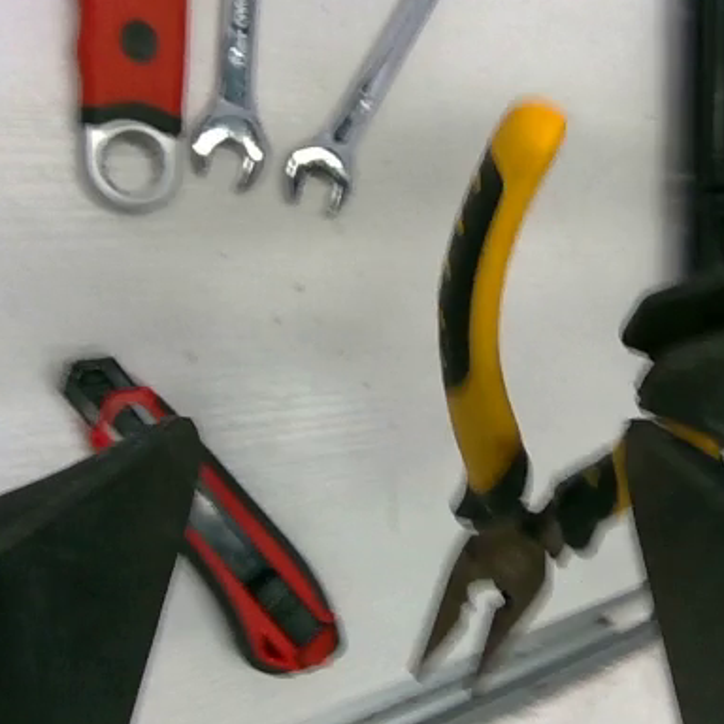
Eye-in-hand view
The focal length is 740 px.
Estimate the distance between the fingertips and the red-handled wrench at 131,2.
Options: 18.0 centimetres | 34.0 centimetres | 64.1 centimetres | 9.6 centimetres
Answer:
18.0 centimetres
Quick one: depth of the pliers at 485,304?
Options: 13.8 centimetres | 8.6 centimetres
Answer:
13.8 centimetres
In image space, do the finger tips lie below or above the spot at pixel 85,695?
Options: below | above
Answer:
above
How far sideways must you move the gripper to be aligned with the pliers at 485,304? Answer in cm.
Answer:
1.5 centimetres to the right
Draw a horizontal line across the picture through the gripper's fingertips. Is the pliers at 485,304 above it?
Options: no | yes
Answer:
yes
